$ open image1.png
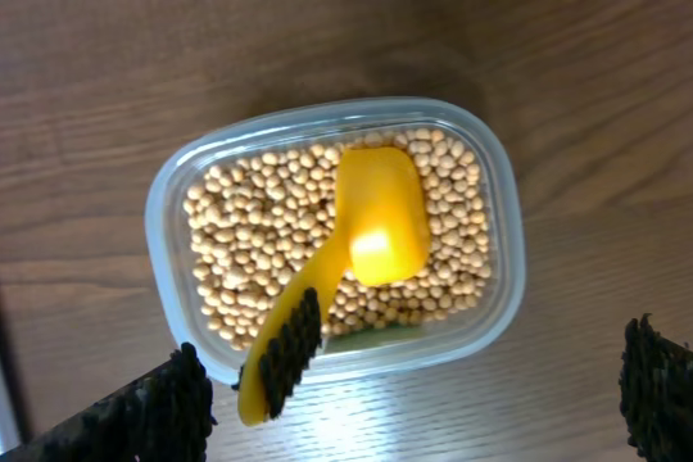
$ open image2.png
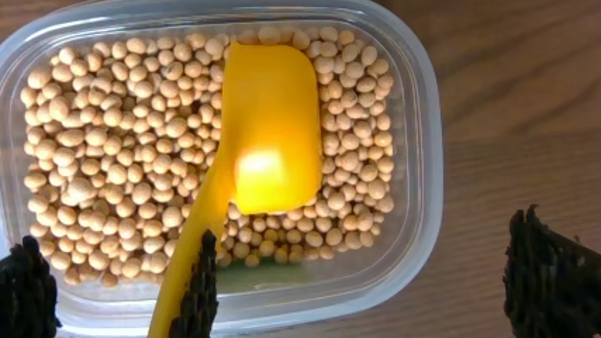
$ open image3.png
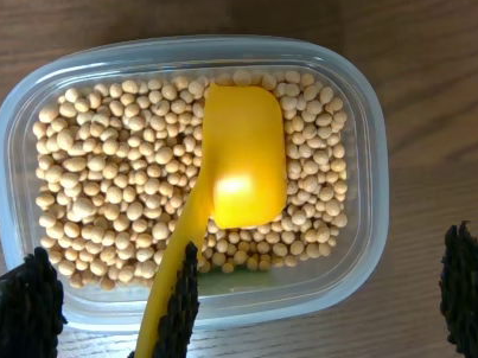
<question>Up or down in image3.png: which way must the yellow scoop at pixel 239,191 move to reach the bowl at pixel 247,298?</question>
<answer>down</answer>
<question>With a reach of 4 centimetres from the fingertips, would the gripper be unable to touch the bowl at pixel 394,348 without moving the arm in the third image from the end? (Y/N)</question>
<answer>Y</answer>
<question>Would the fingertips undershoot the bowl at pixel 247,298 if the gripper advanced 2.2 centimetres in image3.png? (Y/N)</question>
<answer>Y</answer>
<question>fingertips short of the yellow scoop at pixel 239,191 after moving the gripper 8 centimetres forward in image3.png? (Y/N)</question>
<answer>N</answer>
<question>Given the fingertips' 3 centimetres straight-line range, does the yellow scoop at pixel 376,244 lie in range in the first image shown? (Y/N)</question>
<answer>N</answer>
